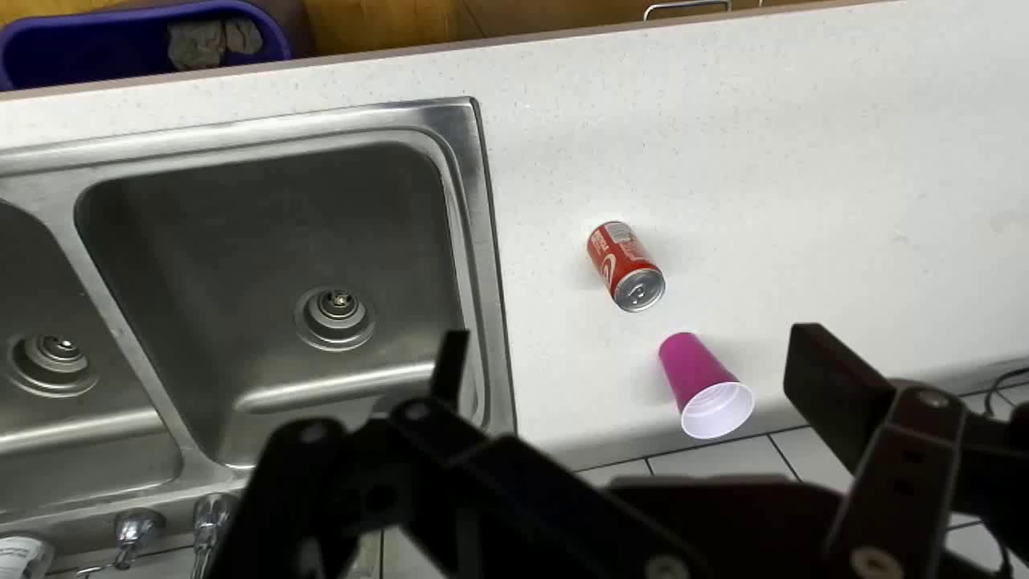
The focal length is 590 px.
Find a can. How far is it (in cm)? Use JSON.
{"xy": [630, 274], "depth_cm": 59.1}
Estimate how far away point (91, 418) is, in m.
0.852
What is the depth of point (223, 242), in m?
0.733
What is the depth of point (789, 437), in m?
0.910
